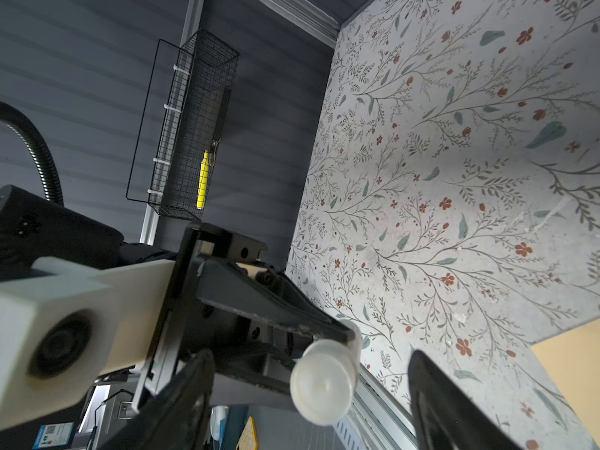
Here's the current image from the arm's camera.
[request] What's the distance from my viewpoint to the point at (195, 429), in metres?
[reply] approximately 0.084m
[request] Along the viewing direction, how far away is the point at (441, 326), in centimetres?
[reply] approximately 31.8cm
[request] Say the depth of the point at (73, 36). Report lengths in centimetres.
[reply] approximately 55.1cm
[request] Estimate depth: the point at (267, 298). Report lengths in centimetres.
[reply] approximately 12.4cm
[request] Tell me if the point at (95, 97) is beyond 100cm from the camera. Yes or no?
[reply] no
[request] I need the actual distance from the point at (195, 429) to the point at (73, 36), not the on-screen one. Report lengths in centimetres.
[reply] approximately 78.2cm
